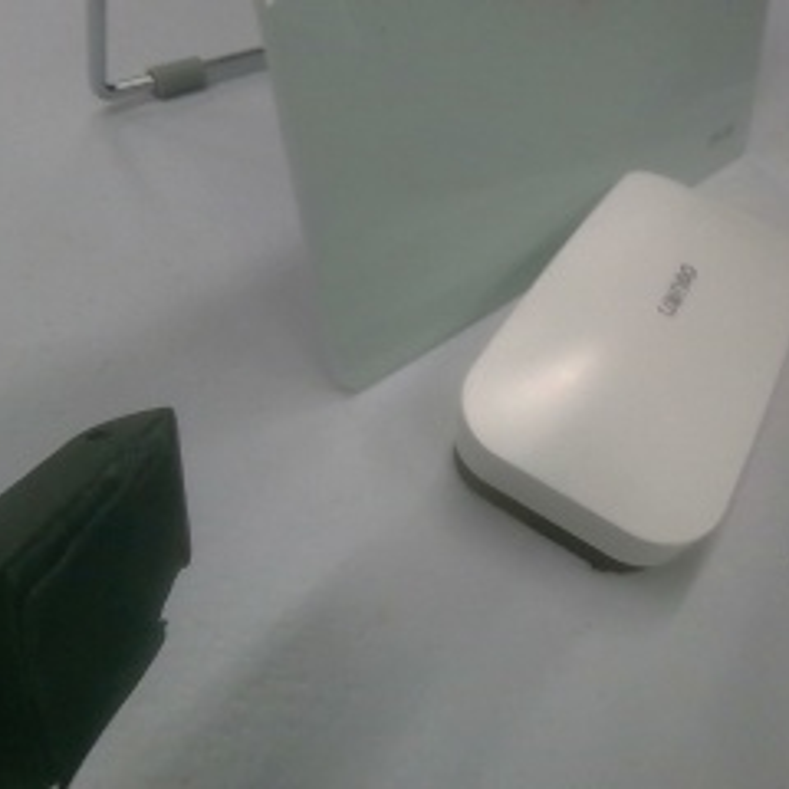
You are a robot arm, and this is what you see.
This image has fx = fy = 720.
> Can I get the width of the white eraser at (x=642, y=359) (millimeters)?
62
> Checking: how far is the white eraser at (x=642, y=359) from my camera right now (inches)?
6.7
